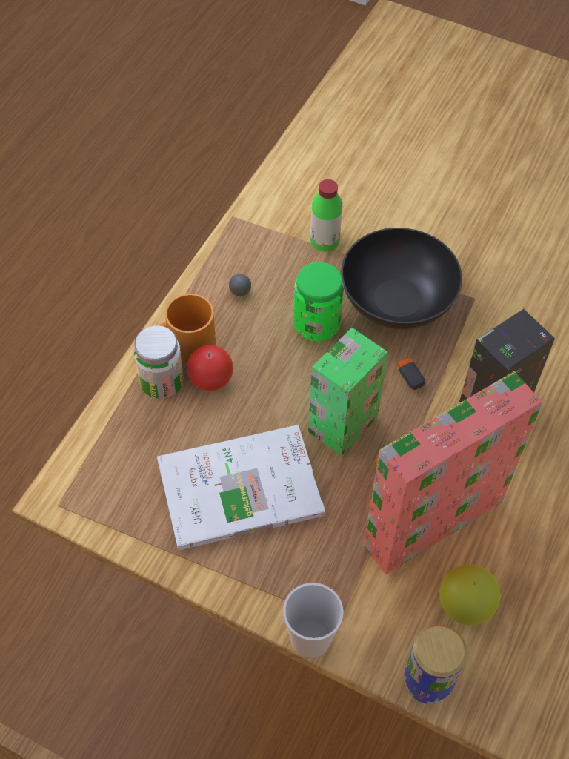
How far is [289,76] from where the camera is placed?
3.189m

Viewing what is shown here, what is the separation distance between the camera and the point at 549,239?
1.837 m

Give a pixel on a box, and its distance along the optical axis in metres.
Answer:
(448, 471), 1.328 metres

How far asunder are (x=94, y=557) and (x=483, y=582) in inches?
21.31

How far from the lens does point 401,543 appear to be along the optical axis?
1.437 m

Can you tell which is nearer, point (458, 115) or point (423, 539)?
point (423, 539)

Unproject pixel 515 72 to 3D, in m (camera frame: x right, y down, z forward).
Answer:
(0.437, -0.581, 2.058)

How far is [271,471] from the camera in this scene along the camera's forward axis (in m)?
1.573

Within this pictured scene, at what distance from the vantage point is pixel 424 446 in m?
1.299

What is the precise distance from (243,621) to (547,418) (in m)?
0.557

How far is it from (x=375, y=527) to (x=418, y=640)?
0.174m

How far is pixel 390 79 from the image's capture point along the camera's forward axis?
2043mm

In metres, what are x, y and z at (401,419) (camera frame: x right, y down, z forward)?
(0.177, 0.061, 1.640)

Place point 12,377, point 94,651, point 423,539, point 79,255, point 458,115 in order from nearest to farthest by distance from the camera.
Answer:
point 423,539 < point 458,115 < point 94,651 < point 12,377 < point 79,255

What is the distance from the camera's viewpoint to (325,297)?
1621 mm

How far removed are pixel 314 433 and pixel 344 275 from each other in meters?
0.274

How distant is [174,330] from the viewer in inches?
64.13

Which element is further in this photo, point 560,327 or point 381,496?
point 560,327
